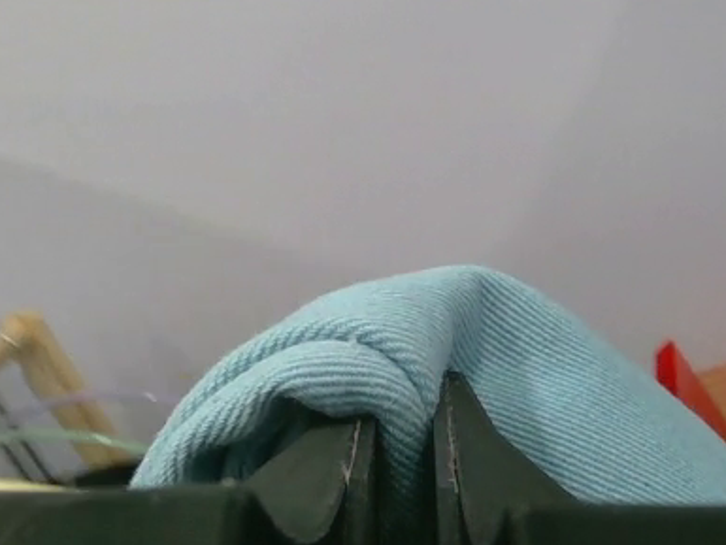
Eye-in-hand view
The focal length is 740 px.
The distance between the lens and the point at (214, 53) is 28.1 inches.
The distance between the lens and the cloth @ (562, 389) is 5.9 inches.
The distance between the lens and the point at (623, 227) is 25.5 inches.
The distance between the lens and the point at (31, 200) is 33.3 inches.
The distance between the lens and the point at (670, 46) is 23.0 inches.
